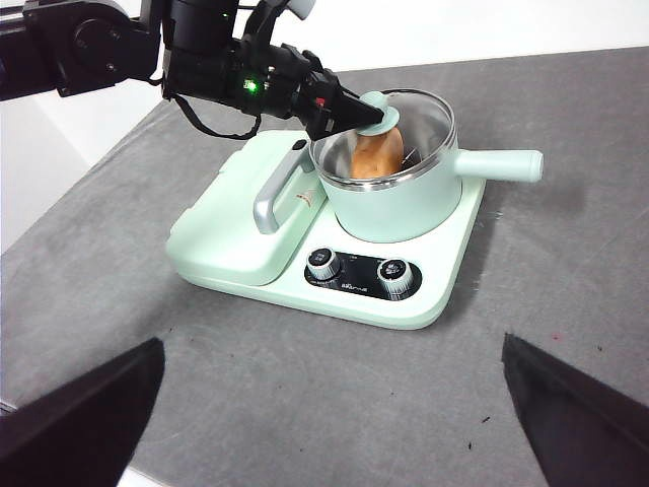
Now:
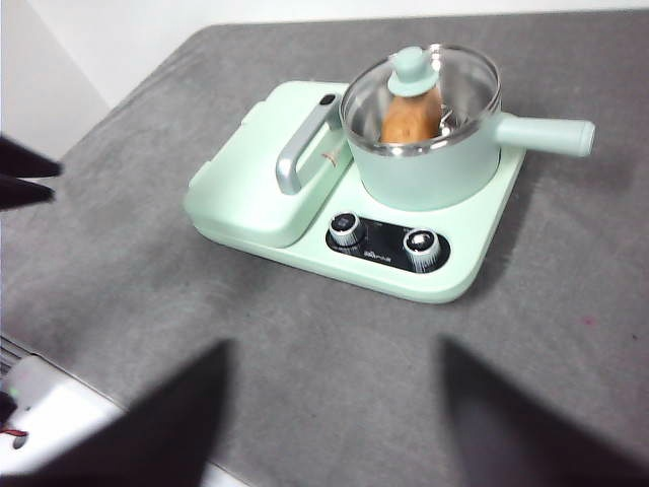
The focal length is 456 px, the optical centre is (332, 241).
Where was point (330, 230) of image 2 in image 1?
[308, 266]
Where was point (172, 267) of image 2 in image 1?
[156, 313]
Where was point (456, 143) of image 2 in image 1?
[419, 176]
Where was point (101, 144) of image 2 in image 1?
[83, 200]
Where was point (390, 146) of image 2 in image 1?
[360, 182]
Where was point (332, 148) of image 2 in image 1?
[306, 189]
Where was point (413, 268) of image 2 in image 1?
[388, 296]
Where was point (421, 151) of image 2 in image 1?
[388, 185]
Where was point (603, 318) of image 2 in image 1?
[570, 332]
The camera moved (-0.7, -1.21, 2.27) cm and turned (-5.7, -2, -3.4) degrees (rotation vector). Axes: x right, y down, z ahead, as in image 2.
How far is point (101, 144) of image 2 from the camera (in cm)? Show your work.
Match in image 1: (83, 200)
Lens distortion: small
With the camera's turn undone = (83, 200) rotated by (5.7, 2, 3.4) degrees = (104, 141)
Disparity in x = 104 - 101 = 3 px, too small to triangulate
Depth by eye ≈ 86.5 cm
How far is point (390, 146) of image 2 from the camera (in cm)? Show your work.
Match in image 1: (360, 182)
Lens distortion: small
With the camera's turn undone = (360, 182) rotated by (5.7, 2, 3.4) degrees = (382, 137)
Disparity in y = 137 - 146 = -9 px, too small to triangulate
Depth by eye ≈ 42.5 cm
